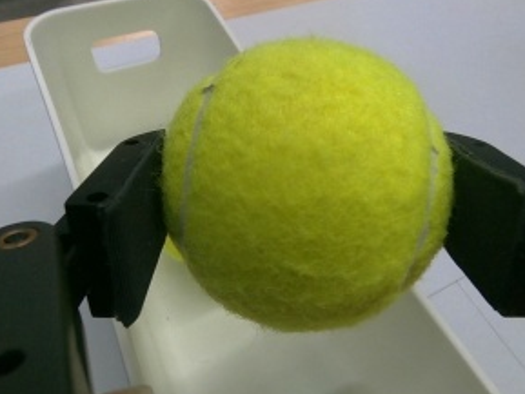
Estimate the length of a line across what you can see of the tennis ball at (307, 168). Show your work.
Real span ≈ 5.2 cm
Edges: (307, 39), (307, 329)
Apparent span = 329 - 39 = 290 px
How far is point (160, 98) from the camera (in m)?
0.273
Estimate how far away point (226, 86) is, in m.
0.065
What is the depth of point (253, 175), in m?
0.060
